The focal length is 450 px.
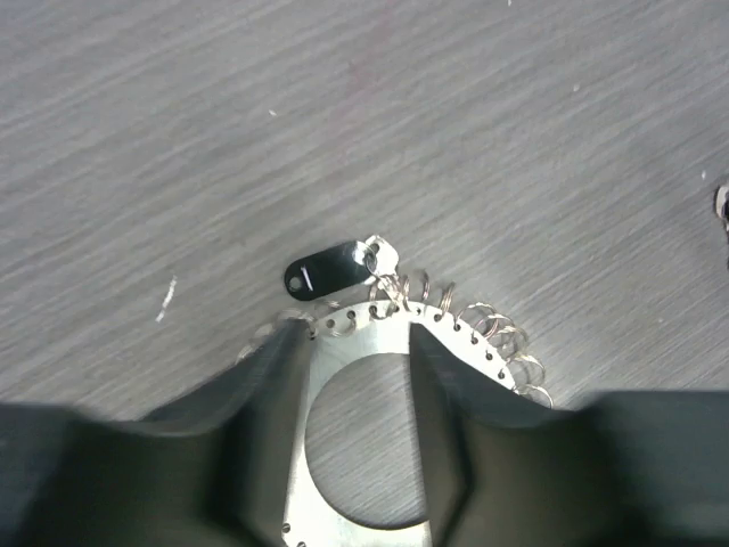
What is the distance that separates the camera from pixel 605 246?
0.811ft

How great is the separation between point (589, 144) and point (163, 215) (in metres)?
0.236

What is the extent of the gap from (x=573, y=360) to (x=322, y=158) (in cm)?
17.2

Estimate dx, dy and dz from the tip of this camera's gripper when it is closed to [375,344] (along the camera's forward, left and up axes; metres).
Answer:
(0.079, -0.008, -0.017)

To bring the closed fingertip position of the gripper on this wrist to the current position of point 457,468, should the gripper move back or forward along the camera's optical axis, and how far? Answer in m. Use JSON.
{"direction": "back", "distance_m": 0.078}

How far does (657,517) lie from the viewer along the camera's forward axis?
1.19 inches

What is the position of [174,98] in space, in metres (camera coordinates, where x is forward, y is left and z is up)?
(0.233, 0.100, 0.093)

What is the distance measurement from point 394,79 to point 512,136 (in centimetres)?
7.3

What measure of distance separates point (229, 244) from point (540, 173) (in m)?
0.173

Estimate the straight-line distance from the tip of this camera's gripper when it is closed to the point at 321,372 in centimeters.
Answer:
8.4

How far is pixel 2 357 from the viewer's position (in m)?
0.212

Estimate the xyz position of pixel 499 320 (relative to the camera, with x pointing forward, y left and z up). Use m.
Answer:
(0.237, -0.071, -0.024)

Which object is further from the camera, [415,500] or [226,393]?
[415,500]

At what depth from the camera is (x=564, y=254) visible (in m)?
0.244

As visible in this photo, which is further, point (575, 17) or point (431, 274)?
point (575, 17)

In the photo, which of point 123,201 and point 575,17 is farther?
point 575,17

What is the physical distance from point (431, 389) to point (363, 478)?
0.144m

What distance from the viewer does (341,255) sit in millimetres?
232

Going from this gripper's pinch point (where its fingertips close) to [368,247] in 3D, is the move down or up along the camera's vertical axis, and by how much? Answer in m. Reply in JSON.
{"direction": "up", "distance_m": 0.033}

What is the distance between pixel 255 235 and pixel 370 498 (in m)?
0.144

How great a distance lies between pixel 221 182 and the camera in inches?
9.09

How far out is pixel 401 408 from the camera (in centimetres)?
22.7

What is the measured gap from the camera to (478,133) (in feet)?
0.811

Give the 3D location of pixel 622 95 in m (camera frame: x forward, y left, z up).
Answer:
(0.258, -0.150, 0.106)

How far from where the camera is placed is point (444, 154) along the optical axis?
244 millimetres

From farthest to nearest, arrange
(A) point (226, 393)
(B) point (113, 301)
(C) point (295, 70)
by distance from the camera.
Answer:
(C) point (295, 70), (B) point (113, 301), (A) point (226, 393)

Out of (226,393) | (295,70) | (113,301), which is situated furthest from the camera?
(295,70)
